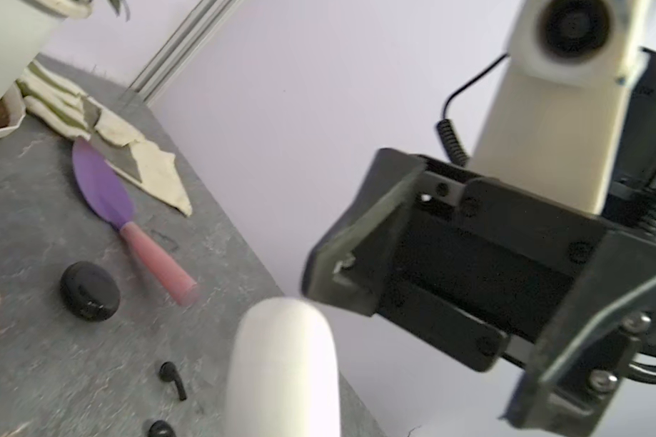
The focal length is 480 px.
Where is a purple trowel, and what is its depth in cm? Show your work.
Location: (105, 193)
Edge pixels: (73, 149), (187, 304)
Span in pixels = √((187 - 73)² + (304 - 149)²) = 192 px
True span ≈ 19.6 cm
Depth = focal length · true span / span in pixels = 480 · 19.6 / 192 = 49.0 cm
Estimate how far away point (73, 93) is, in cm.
60.2
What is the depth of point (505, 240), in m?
0.18
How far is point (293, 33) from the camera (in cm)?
80.1
